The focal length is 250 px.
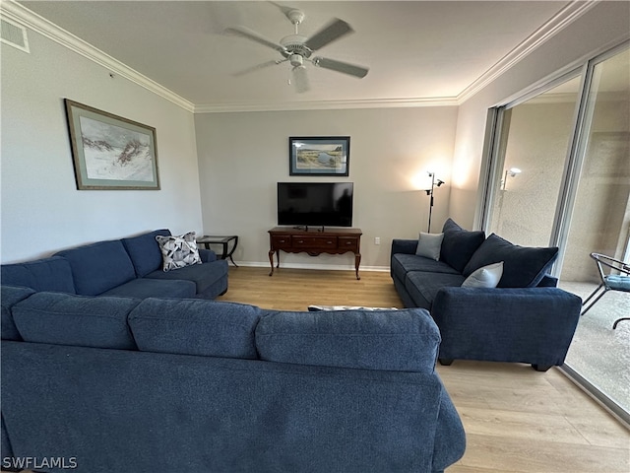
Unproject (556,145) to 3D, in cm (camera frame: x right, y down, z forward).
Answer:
(208, -78, 219)

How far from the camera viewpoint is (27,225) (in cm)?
201

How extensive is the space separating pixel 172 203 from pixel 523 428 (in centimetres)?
427

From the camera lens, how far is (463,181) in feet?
11.7

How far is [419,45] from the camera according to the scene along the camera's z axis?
2.31 m

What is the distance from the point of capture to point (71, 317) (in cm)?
102

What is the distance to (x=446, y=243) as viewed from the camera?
10.1ft

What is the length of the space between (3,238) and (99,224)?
745 mm

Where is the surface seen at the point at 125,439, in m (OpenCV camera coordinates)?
(-0.76, 0.81, 1.02)

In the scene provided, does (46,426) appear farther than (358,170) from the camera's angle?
No

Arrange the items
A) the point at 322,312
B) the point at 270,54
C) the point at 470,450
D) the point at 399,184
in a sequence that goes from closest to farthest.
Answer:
the point at 322,312 < the point at 470,450 < the point at 270,54 < the point at 399,184

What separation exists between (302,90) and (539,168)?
245 centimetres

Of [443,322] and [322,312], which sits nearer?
[322,312]

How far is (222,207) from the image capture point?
4.40 meters

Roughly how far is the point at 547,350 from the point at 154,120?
4685 mm

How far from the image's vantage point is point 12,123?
1.91 meters

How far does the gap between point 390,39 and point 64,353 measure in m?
2.97

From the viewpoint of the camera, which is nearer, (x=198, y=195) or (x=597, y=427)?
(x=597, y=427)

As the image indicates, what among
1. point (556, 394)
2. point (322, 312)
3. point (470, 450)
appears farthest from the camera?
point (556, 394)

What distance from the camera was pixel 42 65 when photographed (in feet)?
6.84

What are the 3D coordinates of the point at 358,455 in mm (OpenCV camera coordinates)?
(162, 810, 941)

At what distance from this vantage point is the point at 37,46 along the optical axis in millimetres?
2045

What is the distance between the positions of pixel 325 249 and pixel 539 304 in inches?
99.4
